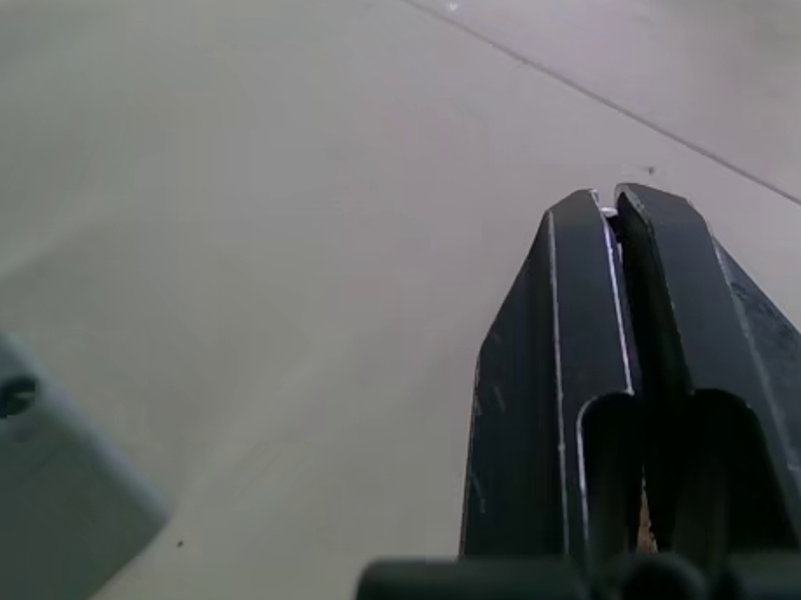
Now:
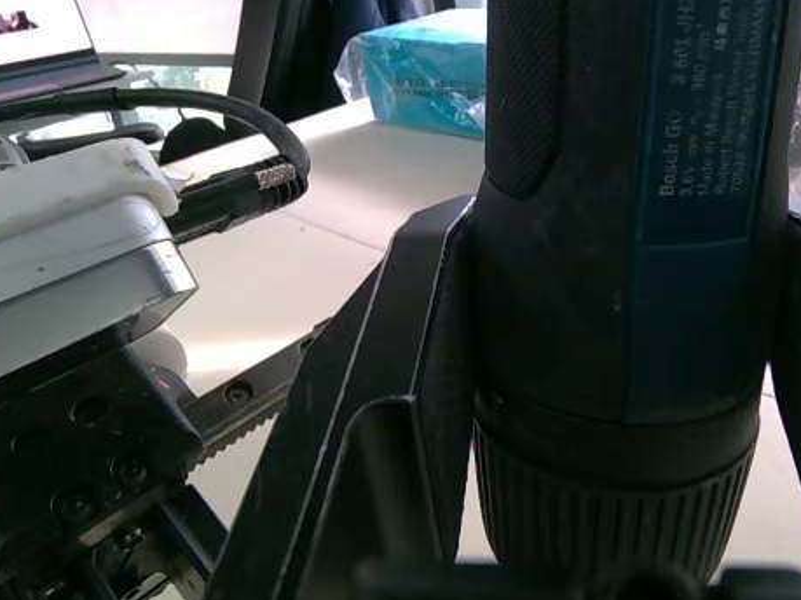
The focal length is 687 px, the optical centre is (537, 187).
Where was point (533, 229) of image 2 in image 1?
moved
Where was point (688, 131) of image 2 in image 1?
moved
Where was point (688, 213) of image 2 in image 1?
moved
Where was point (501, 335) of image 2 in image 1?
moved
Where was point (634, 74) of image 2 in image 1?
moved
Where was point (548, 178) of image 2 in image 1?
moved
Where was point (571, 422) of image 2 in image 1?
moved
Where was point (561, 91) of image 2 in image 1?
moved
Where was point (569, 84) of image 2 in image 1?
moved
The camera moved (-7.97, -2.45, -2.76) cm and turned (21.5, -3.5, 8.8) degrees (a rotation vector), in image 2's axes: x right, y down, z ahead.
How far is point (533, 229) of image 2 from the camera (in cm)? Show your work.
Same point in image 1: it moved, so can't triangulate
Estimated depth ≈ 7.2 cm
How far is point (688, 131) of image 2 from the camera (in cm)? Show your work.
Same point in image 1: it moved, so can't triangulate
Estimated depth ≈ 6.5 cm
